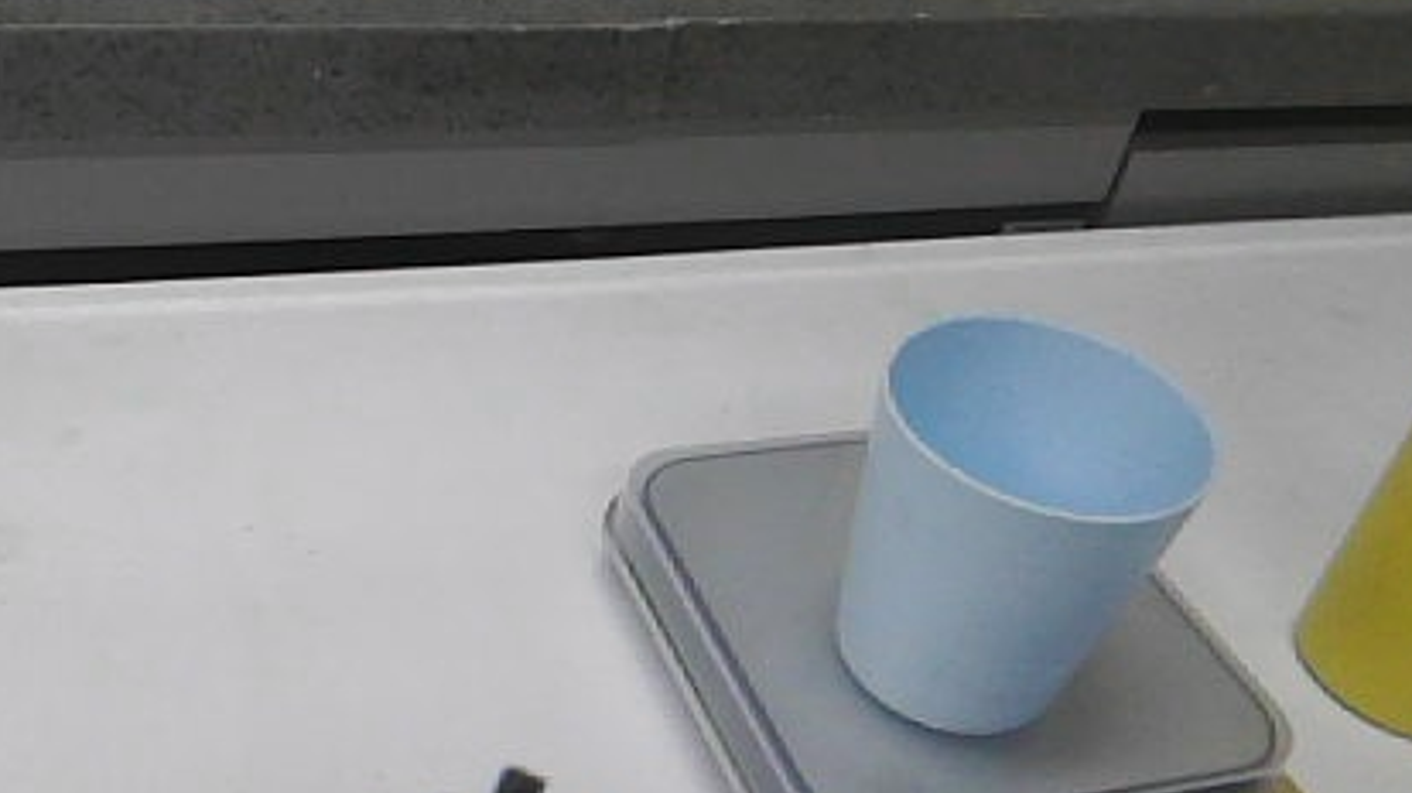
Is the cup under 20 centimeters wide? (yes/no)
yes

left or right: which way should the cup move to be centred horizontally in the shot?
left

